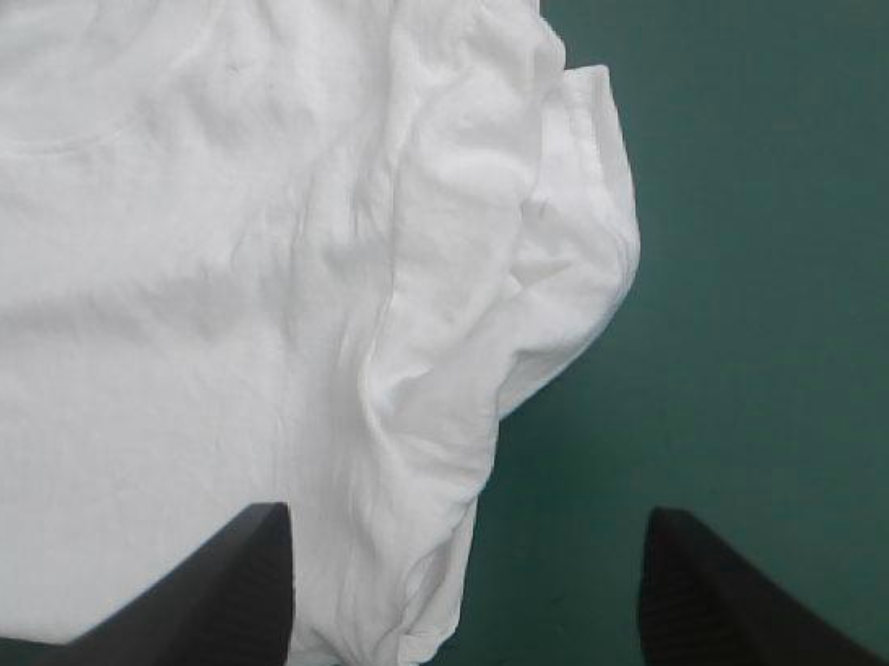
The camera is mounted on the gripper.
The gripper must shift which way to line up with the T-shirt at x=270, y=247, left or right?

Left

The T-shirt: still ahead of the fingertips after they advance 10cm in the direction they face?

Yes

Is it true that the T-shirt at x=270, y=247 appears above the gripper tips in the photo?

Yes

